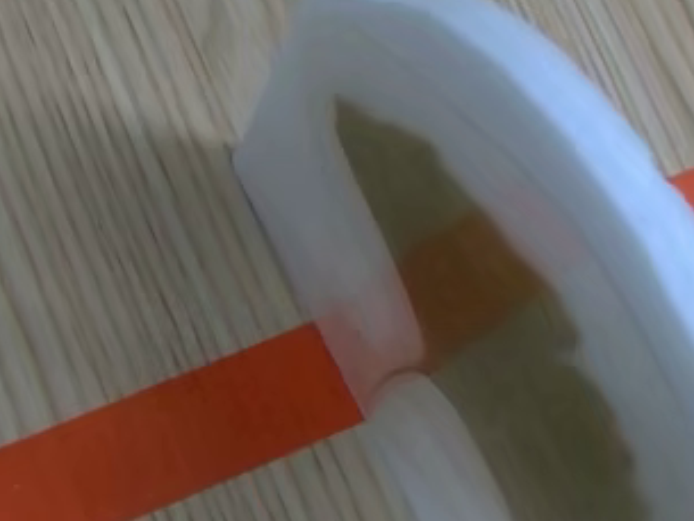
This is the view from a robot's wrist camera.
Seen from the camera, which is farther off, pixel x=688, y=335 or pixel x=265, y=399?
pixel x=265, y=399

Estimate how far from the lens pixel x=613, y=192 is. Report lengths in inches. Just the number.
3.1

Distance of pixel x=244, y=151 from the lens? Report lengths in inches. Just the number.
6.5

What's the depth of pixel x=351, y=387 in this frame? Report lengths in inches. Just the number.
6.3

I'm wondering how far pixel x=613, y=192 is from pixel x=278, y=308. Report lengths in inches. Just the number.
3.6

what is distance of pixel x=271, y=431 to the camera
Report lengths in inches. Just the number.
6.2

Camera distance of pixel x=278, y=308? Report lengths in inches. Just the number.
6.4

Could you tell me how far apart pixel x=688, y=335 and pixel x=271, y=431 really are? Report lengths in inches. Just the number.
3.7

